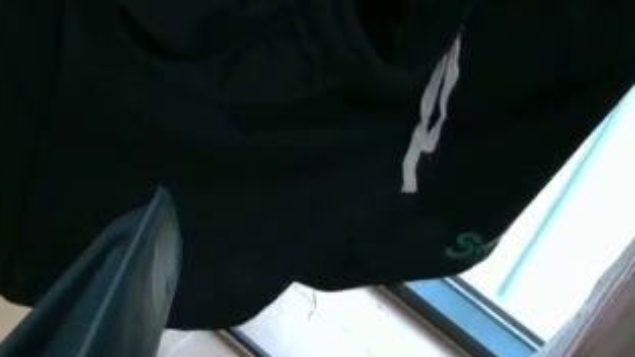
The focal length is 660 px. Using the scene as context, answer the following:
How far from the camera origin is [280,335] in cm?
128.6

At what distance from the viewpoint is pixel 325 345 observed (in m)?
1.281

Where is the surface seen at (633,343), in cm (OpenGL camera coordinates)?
(35.4, -18.3, -68.6)

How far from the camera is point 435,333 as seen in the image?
1.322m

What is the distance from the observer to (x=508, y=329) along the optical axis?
128.6 centimetres

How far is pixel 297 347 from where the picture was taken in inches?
50.08

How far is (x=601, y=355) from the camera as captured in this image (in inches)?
28.61

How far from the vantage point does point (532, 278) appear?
1.359 metres

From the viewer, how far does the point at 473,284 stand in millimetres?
1362

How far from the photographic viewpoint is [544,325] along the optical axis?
51.15 inches
